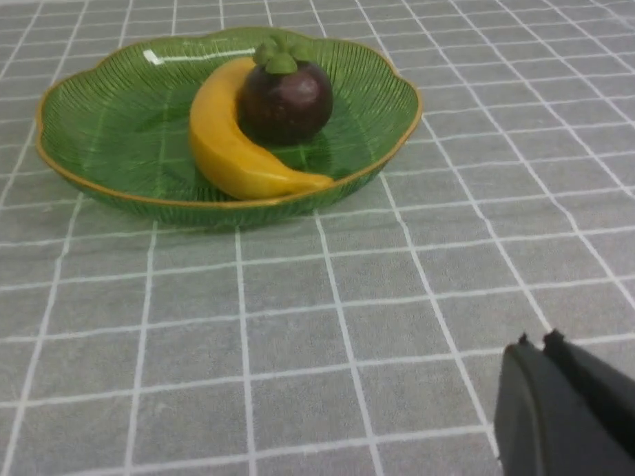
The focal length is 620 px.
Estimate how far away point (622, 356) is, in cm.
28.6
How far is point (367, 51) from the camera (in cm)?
47.7
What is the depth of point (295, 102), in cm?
41.2
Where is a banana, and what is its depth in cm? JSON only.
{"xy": [242, 168], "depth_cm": 37.2}
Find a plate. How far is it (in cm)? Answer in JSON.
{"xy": [113, 111], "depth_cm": 45.8}
